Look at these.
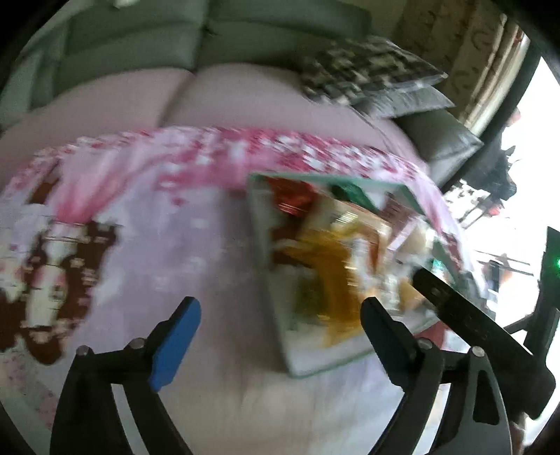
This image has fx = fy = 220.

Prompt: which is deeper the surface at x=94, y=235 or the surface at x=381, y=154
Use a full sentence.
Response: Seen from the camera, of the surface at x=94, y=235 and the surface at x=381, y=154 the further one is the surface at x=381, y=154.

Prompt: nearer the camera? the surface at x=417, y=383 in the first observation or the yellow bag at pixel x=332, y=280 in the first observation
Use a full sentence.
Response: In the depth comparison of the surface at x=417, y=383 in the first observation and the yellow bag at pixel x=332, y=280 in the first observation, the closer one is the surface at x=417, y=383 in the first observation.

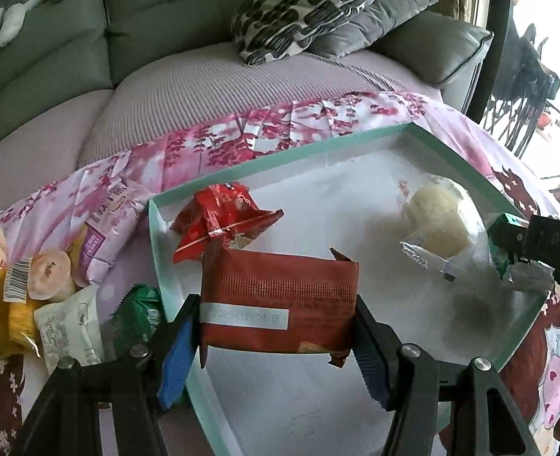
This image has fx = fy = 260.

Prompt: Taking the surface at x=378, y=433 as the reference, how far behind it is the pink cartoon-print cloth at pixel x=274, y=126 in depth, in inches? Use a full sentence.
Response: The depth offset of the pink cartoon-print cloth at pixel x=274, y=126 relative to the surface at x=378, y=433 is 7.8 in.

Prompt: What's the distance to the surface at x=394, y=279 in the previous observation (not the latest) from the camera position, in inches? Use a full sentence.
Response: The range from the camera to the surface at x=394, y=279 in the previous observation (not the latest) is 9.2 in.

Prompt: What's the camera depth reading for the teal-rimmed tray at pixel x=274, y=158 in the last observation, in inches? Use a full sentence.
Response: The teal-rimmed tray at pixel x=274, y=158 in the last observation sits 8.9 in from the camera.

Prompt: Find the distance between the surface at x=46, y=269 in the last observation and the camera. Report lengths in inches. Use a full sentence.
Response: From where the picture was taken, the surface at x=46, y=269 in the last observation is about 5.9 in away.

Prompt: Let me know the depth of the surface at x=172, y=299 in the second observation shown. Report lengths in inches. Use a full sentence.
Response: The photo places the surface at x=172, y=299 in the second observation shown at a depth of 5.9 in.

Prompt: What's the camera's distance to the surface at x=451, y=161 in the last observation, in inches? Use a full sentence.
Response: The distance between the lens and the surface at x=451, y=161 in the last observation is 9.2 in.

